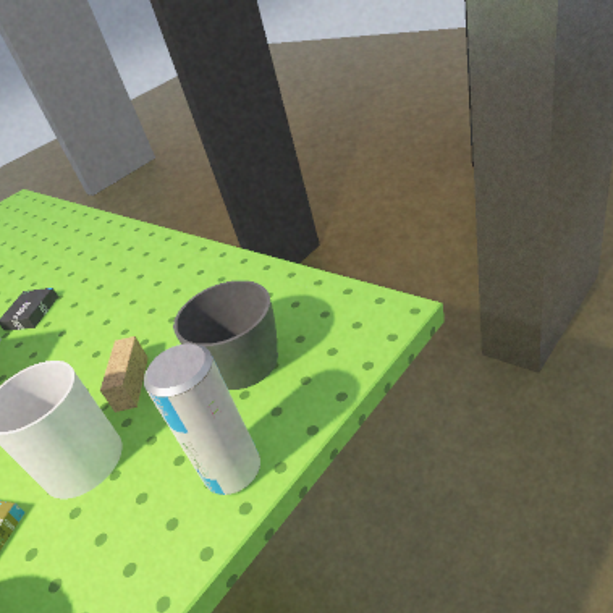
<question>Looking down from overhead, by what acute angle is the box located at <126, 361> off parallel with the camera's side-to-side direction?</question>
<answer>roughly 85°</answer>
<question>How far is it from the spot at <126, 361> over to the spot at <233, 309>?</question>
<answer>roughly 5.0 in</answer>
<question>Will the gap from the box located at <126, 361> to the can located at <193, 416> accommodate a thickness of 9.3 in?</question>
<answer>no</answer>
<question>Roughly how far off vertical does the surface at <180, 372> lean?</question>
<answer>roughly 90°</answer>
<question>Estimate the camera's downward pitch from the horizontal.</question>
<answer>roughly 37°</answer>
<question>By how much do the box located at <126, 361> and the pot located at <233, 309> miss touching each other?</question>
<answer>roughly 2.8 in</answer>
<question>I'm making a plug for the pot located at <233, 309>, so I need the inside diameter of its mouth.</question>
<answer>roughly 3.7 in</answer>
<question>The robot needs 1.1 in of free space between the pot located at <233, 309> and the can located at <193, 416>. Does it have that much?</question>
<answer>yes</answer>
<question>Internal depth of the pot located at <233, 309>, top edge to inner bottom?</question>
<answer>roughly 2.8 in</answer>
